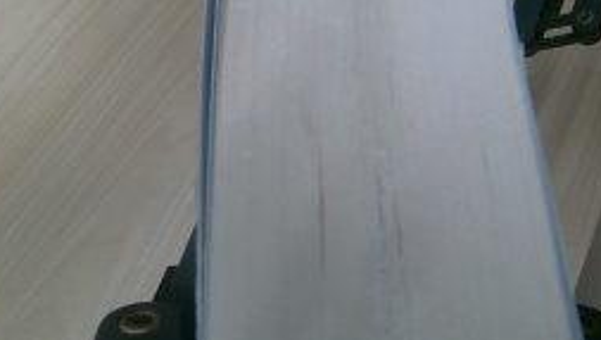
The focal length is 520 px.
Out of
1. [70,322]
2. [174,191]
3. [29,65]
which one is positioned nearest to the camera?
[70,322]

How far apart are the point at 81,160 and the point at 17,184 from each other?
40 mm

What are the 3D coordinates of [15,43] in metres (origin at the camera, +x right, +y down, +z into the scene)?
(-0.191, -0.084, 0.342)

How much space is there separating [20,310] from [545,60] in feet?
1.20

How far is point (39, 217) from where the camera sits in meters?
0.30

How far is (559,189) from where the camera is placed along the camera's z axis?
324 mm

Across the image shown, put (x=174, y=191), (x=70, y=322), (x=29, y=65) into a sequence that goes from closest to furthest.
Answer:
(x=70, y=322) → (x=174, y=191) → (x=29, y=65)

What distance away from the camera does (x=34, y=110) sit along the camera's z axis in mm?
323

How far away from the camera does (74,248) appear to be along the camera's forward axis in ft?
0.95

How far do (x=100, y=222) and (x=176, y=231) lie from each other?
4.5 centimetres

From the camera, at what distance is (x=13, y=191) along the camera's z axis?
0.30 m

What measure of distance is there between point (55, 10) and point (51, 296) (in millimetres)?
198

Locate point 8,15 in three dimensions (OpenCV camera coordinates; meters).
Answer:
(-0.200, -0.106, 0.351)

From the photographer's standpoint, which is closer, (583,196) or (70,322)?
(70,322)

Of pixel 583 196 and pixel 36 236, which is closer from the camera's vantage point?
pixel 36 236

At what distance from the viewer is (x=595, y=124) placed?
343 mm

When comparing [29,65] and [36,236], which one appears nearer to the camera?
[36,236]

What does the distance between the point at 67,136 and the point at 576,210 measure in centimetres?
31.6

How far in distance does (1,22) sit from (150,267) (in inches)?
8.06

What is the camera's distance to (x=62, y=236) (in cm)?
29.2

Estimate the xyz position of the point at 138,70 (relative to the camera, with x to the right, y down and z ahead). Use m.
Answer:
(-0.106, -0.065, 0.340)

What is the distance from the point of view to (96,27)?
0.35 m

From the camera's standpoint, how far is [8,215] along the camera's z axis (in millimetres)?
295
